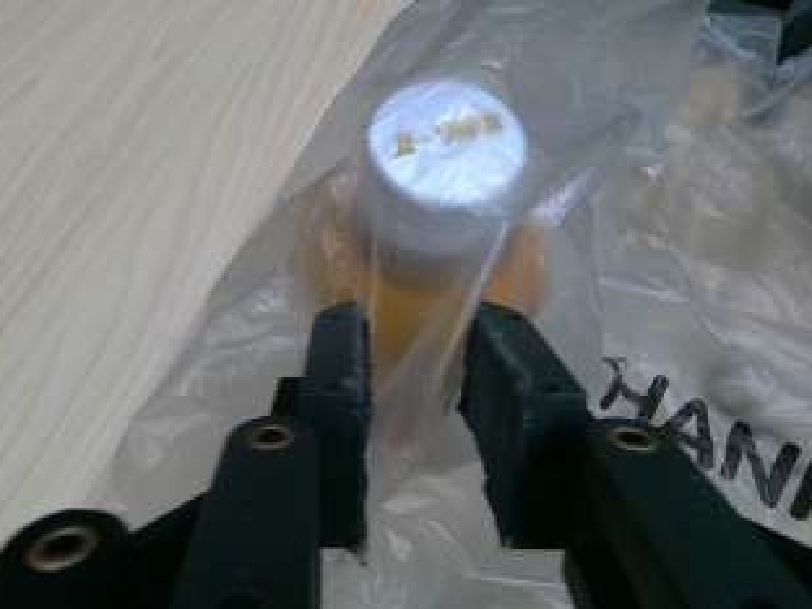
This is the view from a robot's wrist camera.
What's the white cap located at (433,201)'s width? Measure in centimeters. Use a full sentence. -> To grasp the white cap located at (433,201), the gripper must open about 2.2 cm.
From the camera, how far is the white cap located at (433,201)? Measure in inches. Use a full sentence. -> Measured from the camera, the white cap located at (433,201) is 3.2 in away.
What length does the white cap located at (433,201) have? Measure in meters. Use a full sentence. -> In real life, the white cap located at (433,201) is about 0.032 m long.
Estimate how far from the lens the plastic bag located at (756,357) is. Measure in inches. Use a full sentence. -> Relative to the camera, the plastic bag located at (756,357) sits at a depth of 9.4 in.
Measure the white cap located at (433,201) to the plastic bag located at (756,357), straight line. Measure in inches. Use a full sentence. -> The segment joining the white cap located at (433,201) and the plastic bag located at (756,357) has a length of 8.9 in.
